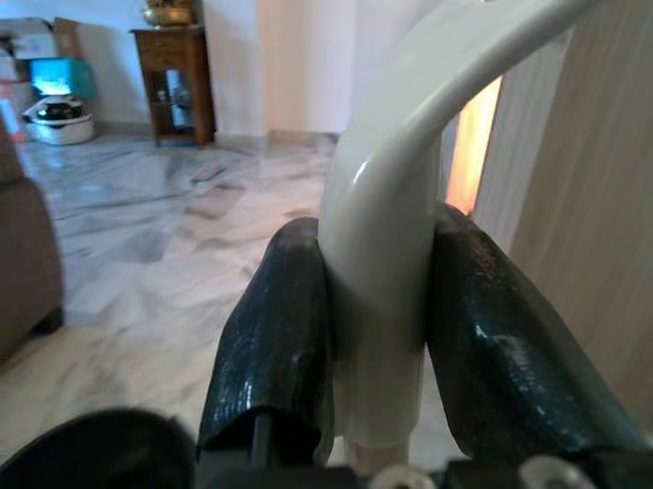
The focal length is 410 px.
For this image, determine the depth of point (529,453).
A. 193 millimetres
B. 303 millimetres
C. 78 millimetres
D. 123 millimetres
C
Determine whether point (230,449) or point (608,324) is closer to the camera.
A. point (230,449)
B. point (608,324)
A
I'd like the distance from the camera to point (401,281).
A. 70 millimetres
B. 43 millimetres
A
Tell me the distance between point (325,264) and point (401,281).
A. 28 millimetres
B. 56 millimetres
C. 14 millimetres
D. 115 millimetres
C
